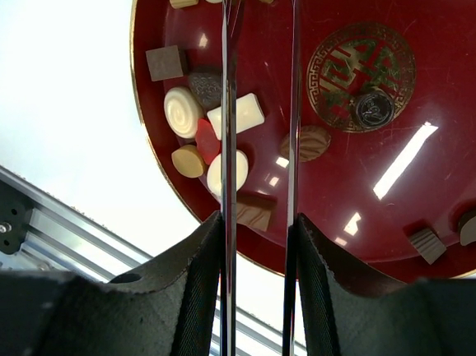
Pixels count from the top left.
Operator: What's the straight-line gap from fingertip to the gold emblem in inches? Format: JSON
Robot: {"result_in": 5}
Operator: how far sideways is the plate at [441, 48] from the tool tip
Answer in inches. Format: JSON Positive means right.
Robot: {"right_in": 4}
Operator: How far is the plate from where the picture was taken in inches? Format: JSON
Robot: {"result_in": 8}
